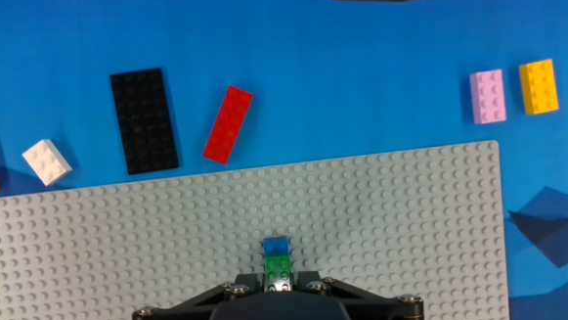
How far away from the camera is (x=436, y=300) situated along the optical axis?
11.68 inches

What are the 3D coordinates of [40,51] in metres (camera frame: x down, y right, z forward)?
(-0.068, -0.152, 0.277)

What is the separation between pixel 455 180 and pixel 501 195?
33 millimetres

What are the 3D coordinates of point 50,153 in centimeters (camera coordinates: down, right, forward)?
(-0.4, -14.4, 27.2)

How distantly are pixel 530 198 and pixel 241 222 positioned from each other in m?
0.191

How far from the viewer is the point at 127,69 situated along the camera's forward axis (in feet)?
0.916

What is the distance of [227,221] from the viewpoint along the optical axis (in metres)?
0.288

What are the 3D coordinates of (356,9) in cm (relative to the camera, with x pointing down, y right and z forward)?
(-9.5, 4.6, 28.1)

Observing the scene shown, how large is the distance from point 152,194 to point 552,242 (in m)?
0.267

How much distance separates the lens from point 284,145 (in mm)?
286

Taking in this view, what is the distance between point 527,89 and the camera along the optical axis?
0.932 ft

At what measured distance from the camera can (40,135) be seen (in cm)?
28.0

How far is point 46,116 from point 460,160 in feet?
0.875

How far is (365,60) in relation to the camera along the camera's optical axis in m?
0.283

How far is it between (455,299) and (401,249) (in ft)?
0.168

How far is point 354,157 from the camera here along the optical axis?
287 mm

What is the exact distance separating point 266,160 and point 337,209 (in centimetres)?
5.7

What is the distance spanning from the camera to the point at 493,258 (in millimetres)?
295

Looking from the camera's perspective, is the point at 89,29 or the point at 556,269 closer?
the point at 89,29
